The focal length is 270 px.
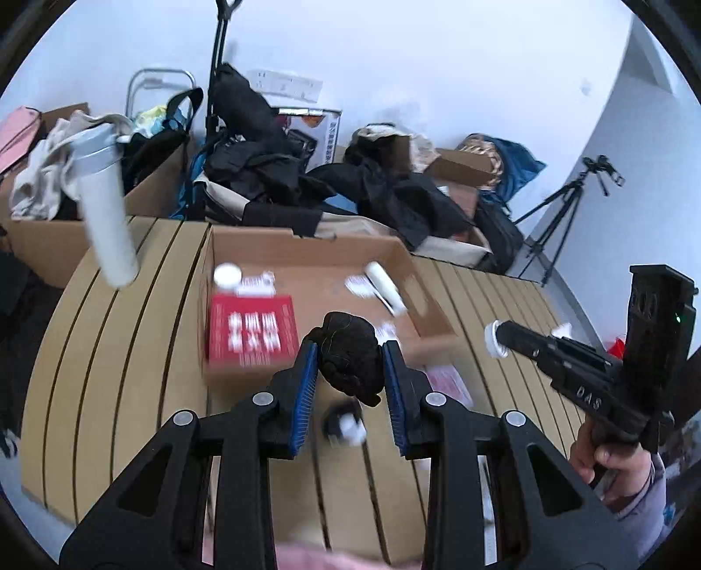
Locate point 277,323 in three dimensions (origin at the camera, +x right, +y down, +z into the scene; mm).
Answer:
(-83, 52, 309)

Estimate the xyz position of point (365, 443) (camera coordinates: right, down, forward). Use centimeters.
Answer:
(2.0, 18.9, 27.1)

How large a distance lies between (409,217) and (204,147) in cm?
48.2

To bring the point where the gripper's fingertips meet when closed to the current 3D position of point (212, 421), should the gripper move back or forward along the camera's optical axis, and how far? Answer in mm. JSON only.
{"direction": "back", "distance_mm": 64}

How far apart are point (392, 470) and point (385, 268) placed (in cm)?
33.8

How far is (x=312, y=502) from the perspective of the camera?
0.207 metres

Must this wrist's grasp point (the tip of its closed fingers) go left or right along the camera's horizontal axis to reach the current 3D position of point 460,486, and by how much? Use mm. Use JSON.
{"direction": "right", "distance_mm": 25}

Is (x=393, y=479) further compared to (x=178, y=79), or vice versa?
(x=178, y=79)

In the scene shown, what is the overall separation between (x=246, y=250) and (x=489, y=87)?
3.413 feet

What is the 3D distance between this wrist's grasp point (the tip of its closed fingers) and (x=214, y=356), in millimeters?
190

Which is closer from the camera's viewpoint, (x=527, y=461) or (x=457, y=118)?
(x=527, y=461)

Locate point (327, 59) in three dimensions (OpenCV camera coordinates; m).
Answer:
(-0.064, -0.710, 0.656)

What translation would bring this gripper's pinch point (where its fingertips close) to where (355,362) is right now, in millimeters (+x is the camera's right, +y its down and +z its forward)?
(4, 2, -14)

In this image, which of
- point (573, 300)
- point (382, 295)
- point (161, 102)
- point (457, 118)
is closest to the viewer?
point (382, 295)

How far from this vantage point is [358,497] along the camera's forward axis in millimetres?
221

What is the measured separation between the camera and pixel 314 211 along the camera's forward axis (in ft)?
1.752

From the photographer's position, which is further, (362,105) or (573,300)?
(573,300)

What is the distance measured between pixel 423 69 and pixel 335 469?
1.066m

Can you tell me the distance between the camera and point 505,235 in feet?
2.134

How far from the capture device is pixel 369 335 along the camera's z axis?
12.5cm

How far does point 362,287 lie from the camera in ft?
1.450

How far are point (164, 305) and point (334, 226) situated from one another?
0.362m

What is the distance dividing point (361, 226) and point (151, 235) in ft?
1.354

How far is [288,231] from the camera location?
0.382m

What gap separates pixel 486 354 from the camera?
1.415 ft

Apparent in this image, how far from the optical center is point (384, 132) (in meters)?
0.709

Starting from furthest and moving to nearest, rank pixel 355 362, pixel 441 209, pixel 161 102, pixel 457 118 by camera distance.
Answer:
pixel 457 118 > pixel 161 102 > pixel 441 209 > pixel 355 362
